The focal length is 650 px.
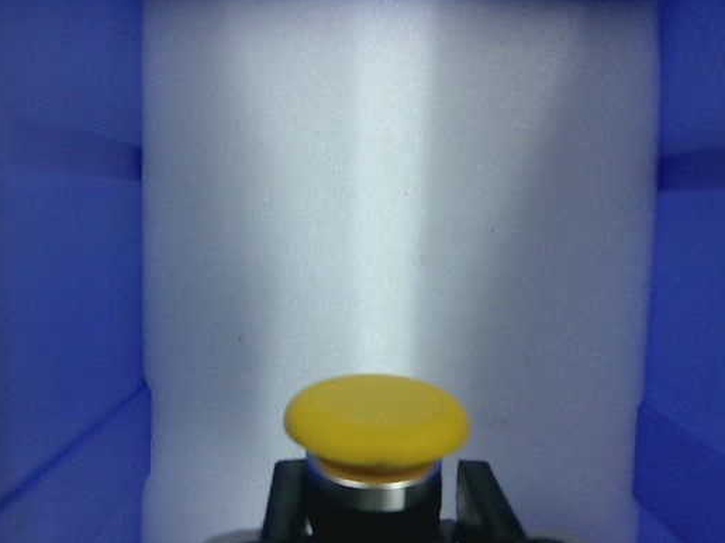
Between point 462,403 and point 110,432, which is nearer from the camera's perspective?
point 110,432

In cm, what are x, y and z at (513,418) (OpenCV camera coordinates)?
(5.2, 5.1, 22.9)

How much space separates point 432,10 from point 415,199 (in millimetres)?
63

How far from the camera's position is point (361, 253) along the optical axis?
0.225 m

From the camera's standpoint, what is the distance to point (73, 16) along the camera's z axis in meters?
0.166

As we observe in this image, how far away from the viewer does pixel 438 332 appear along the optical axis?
0.227 meters

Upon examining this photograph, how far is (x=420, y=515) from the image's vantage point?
0.143m

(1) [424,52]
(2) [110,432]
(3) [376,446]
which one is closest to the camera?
(3) [376,446]

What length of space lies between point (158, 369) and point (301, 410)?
0.093 metres

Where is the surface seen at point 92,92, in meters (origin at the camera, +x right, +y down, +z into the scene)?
(-0.076, -0.050, 0.179)

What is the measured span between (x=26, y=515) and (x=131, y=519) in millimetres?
76

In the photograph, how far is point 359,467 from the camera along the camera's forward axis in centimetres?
14.4

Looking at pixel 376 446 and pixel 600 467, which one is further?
pixel 600 467

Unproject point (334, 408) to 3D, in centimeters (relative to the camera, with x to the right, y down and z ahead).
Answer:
(-0.7, 3.3, 15.6)

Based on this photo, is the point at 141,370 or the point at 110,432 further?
the point at 141,370

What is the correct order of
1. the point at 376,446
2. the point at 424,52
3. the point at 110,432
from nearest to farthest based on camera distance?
the point at 376,446 < the point at 110,432 < the point at 424,52

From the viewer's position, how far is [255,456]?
0.231 m

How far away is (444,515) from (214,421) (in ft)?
0.281

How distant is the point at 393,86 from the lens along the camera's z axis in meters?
0.220

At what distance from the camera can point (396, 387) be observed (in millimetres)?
168

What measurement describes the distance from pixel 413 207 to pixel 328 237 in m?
0.030

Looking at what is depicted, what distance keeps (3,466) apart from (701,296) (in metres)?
0.190

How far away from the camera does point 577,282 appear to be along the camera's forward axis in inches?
8.86
